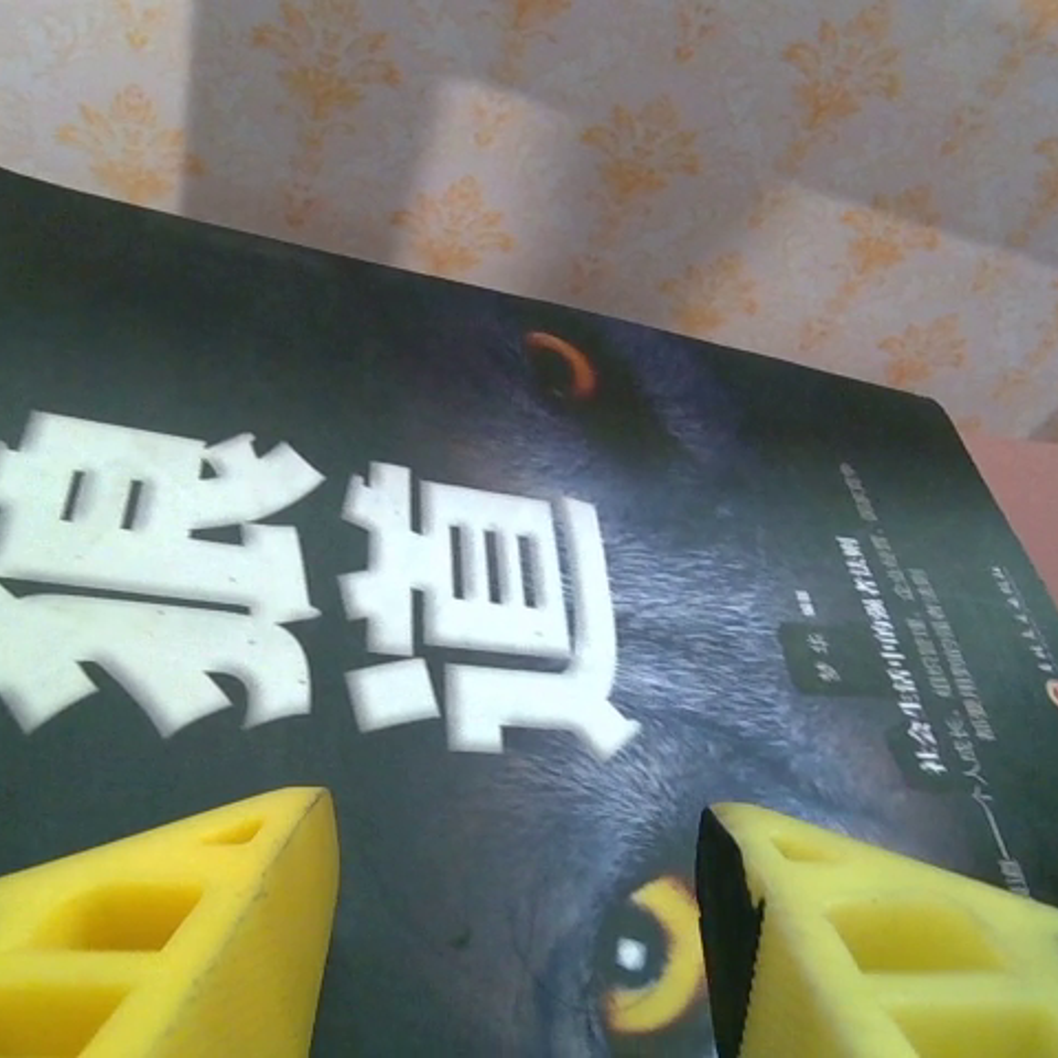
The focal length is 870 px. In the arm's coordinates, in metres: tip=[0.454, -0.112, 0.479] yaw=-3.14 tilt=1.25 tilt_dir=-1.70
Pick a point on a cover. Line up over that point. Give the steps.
Cover: at (201, 516)
Spot straight below the gripper: (473, 902)
Offset right in the picture ≈ -0.043 m
Offset up in the picture ≈ 0.046 m
Picture right, in the arm's axes = (cos(yaw), sin(yaw)) = (cos(-3.14), sin(-3.14)) = (-1.000, -0.002)
Picture up, in the arm's axes = (-sin(yaw), cos(yaw)) = (0.002, -1.000)
Move = offset right × picture right + offset up × picture up = -0.043 × (-1.000, -0.002) + 0.046 × (0.002, -1.000) = (0.043, -0.046) m
Target = tip + move = (0.454, -0.112) + (0.043, -0.046) = (0.497, -0.158) m
Length of the move = √(0.043² + (-0.046)²) = 0.063 m
Lined up already (within 0.02 m)? 0.063 ≥ 0.02, so no
